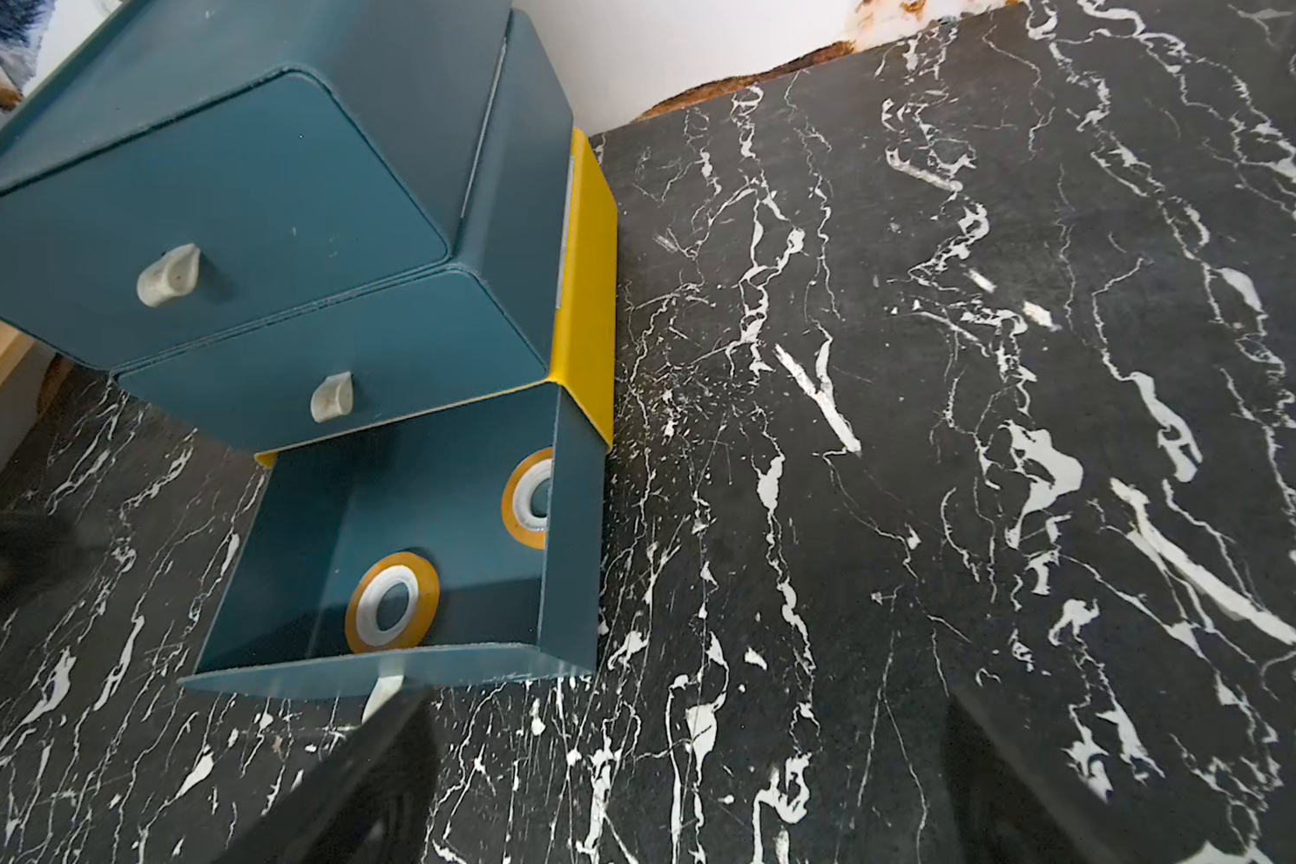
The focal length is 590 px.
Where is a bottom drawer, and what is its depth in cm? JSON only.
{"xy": [411, 487], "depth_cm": 37.2}
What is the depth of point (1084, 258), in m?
0.314
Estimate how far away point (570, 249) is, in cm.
33.3
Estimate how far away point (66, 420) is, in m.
0.556
